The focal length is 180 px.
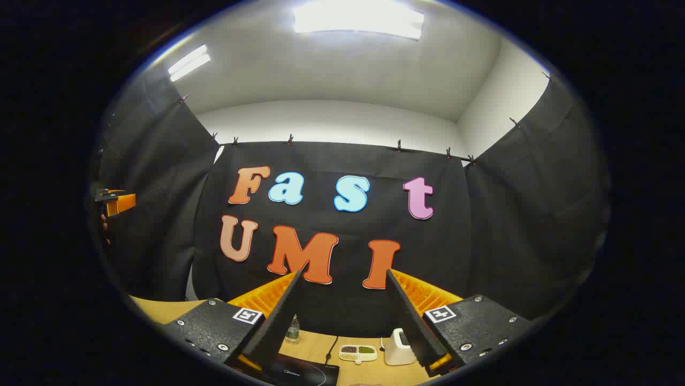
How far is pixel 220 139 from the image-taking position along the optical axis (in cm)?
171.8

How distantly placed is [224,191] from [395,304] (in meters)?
1.134

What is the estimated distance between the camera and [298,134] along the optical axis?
1.690 meters

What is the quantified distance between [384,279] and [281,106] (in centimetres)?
233.1

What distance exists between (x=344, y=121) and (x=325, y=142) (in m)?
0.922

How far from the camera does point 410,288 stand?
0.347ft

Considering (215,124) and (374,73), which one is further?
(215,124)

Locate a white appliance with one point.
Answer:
(397, 346)

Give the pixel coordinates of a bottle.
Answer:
[292, 330]

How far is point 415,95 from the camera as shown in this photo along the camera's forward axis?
156.5 centimetres

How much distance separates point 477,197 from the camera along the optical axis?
31.26 inches

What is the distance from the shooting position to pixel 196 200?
845mm

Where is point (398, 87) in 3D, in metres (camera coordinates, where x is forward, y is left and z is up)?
(1.522, -0.621, 1.400)

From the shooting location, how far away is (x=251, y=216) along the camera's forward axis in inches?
32.26

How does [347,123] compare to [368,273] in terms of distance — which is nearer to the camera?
[368,273]

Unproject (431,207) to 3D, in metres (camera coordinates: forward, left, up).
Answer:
(0.814, -0.452, -0.068)

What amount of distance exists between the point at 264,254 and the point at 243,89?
94.67 inches

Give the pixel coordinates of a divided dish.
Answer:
(357, 352)

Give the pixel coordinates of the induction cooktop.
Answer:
[302, 373]

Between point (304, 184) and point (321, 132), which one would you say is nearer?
point (304, 184)

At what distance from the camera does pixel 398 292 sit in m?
0.103
